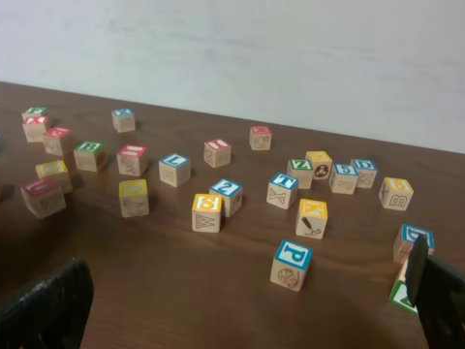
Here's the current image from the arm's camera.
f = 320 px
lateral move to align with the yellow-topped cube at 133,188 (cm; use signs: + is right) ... -13.1
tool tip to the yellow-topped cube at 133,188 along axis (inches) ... 9.5
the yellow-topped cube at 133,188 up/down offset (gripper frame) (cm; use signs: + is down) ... 9.1
